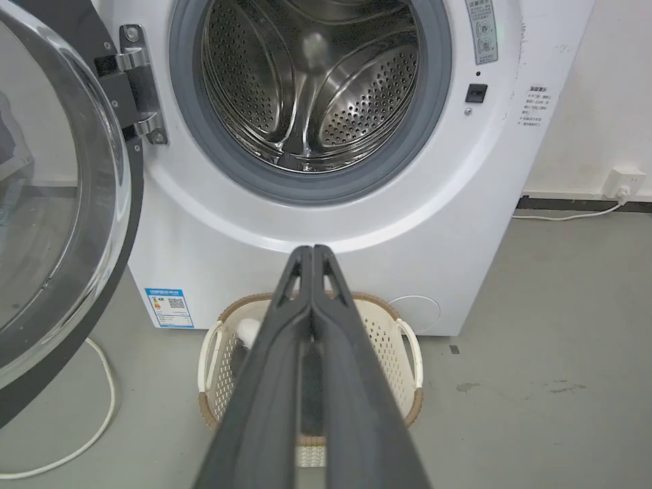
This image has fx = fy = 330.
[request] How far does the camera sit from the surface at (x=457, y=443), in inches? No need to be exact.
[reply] 21 inches
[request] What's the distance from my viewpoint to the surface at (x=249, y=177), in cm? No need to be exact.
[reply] 48 centimeters
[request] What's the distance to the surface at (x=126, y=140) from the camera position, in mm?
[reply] 375 millimeters
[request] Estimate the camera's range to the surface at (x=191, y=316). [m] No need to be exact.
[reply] 0.63 meters
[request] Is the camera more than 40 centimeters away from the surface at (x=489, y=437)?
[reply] Yes
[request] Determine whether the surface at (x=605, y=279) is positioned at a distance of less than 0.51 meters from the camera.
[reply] No
